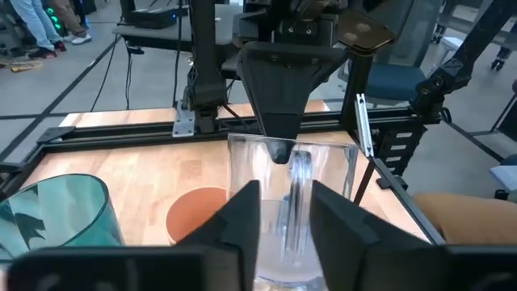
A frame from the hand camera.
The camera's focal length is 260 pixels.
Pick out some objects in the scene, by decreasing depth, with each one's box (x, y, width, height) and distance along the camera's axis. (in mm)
- brown cushion: [414, 192, 103, 52]; 549 mm
- orange bowl: [166, 188, 60, 56]; 283 mm
- teal glass cup: [0, 174, 124, 88]; 262 mm

